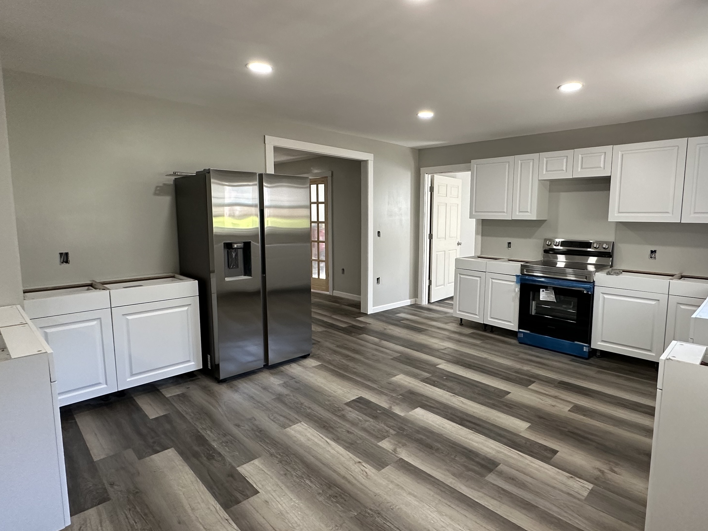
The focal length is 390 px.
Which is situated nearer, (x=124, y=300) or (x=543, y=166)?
(x=124, y=300)

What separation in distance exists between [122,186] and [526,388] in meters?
3.80

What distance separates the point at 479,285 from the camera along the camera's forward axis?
4.74 meters

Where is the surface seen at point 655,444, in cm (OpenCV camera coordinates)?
(123, 73, 148)

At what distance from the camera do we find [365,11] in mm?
1916

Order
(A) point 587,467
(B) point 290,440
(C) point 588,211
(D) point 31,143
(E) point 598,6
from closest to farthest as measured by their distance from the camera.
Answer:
(E) point 598,6
(A) point 587,467
(B) point 290,440
(D) point 31,143
(C) point 588,211

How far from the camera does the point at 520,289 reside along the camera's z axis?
13.9ft

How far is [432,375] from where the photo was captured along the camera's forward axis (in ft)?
11.4

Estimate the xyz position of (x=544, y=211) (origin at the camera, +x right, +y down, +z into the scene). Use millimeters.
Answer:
(2306, -649, 4462)

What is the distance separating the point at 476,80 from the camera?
2.79 meters

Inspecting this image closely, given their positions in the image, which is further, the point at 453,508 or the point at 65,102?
the point at 65,102

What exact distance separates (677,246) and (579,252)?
910 millimetres

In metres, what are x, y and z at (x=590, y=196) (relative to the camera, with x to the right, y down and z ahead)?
(2.69, -0.78, 4.15)

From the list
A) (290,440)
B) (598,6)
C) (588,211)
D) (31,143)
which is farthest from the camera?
(588,211)

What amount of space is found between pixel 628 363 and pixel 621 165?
6.50ft

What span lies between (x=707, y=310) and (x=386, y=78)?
8.66ft

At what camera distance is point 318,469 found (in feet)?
7.49

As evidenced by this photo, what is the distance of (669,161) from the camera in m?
3.32

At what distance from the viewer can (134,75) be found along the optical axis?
305 cm

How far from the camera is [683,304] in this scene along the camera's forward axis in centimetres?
316

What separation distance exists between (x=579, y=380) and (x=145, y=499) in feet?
10.7

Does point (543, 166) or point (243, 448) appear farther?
point (543, 166)

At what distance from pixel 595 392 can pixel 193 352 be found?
3.41m
